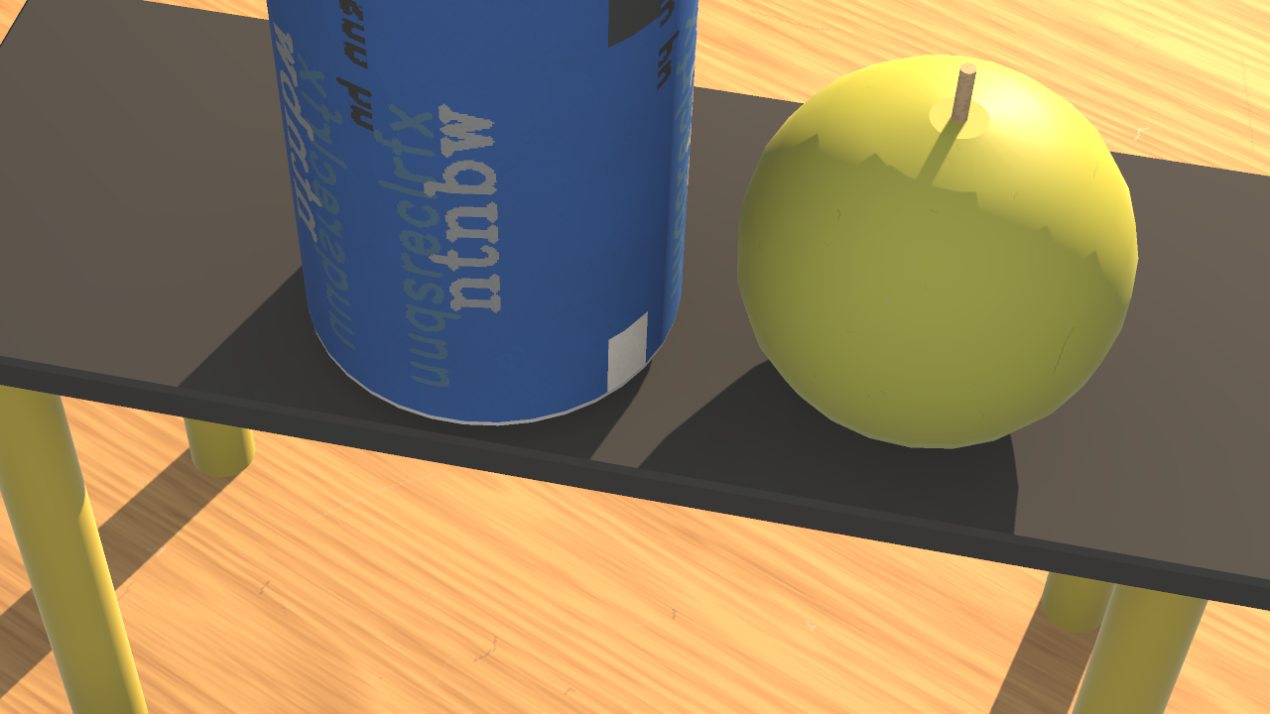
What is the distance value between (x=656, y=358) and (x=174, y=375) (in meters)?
0.083

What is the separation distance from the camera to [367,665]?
497mm

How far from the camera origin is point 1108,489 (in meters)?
0.364

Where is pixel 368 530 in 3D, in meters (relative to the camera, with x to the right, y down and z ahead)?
(-0.064, 0.041, 0.522)

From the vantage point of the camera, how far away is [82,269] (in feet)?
1.283

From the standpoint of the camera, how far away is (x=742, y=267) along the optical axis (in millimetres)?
352

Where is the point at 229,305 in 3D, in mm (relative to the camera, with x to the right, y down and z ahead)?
(-72, -9, 386)

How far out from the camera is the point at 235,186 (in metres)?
0.405

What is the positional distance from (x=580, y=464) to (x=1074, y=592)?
0.174 meters

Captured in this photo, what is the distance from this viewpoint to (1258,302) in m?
0.392

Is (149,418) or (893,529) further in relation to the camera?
(149,418)

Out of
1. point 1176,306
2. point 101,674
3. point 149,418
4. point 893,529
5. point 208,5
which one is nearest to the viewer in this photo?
point 893,529

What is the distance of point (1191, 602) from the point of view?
365mm

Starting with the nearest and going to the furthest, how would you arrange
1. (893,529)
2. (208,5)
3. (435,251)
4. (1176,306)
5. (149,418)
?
1. (435,251)
2. (893,529)
3. (1176,306)
4. (149,418)
5. (208,5)

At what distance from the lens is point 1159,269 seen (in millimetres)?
397

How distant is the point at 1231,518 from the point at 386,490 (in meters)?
0.232

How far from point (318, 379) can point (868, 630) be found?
7.10 inches

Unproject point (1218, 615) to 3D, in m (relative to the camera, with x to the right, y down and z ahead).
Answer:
(0.137, 0.061, 0.512)

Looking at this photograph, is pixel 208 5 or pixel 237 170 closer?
pixel 237 170

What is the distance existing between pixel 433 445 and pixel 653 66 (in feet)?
0.277

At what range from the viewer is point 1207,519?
1.184 feet

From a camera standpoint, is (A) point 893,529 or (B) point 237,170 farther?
(B) point 237,170

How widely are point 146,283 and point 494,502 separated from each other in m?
0.157
